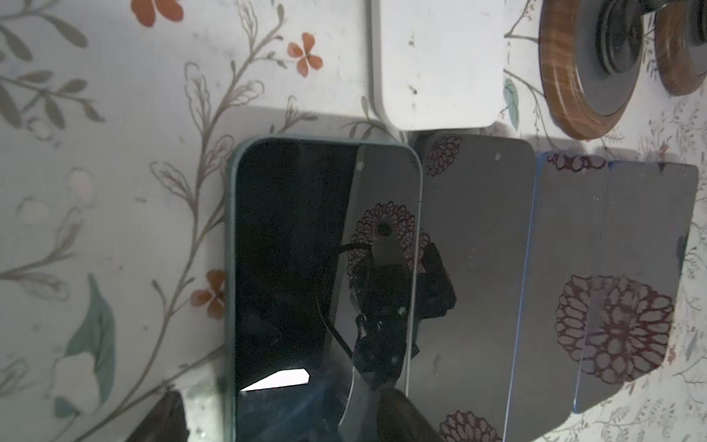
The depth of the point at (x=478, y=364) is seventeen centimetres.
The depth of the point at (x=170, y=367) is nine centimetres.
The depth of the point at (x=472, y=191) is fifteen centimetres.
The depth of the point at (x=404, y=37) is twelve centimetres.
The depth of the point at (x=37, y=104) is six centimetres.
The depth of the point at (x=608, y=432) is thirty centimetres.
